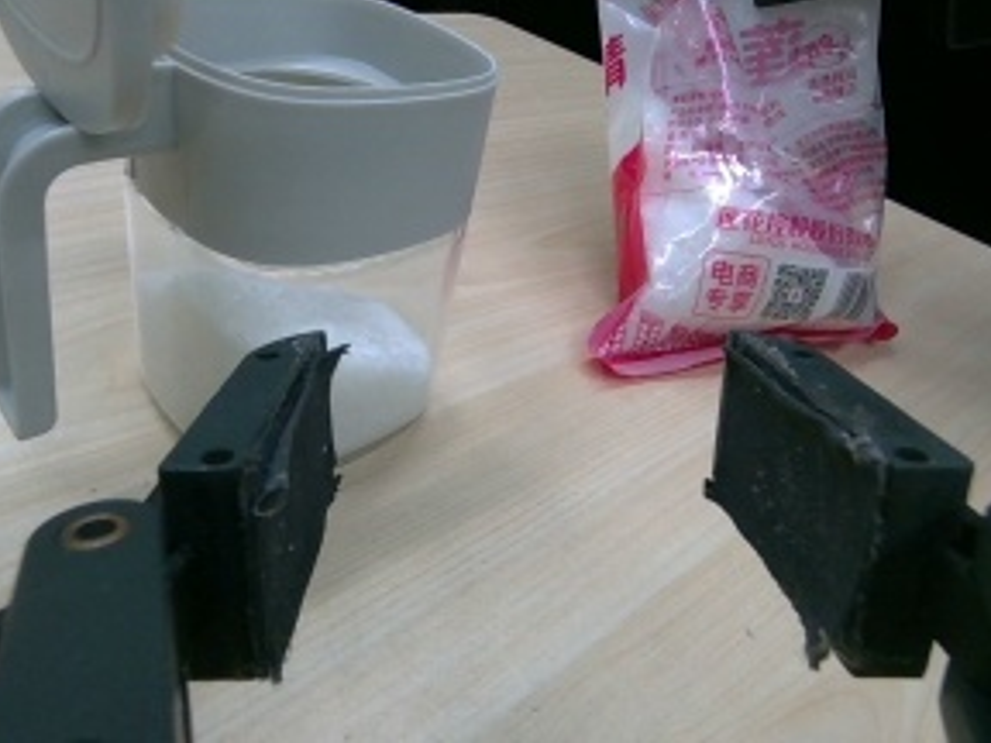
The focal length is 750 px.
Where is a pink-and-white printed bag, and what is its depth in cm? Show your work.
Location: (751, 177)
Opposite edges: (614, 147), (886, 147)
Size in pixels = 886 − 614 = 272 px
Physical size ≈ 10.6 cm
Depth = focal length × physical size / size in pixels = 750 × 10.6 / 272 = 29.2 cm
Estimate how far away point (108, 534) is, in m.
0.067
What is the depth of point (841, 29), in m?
0.281
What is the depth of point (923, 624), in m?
0.072
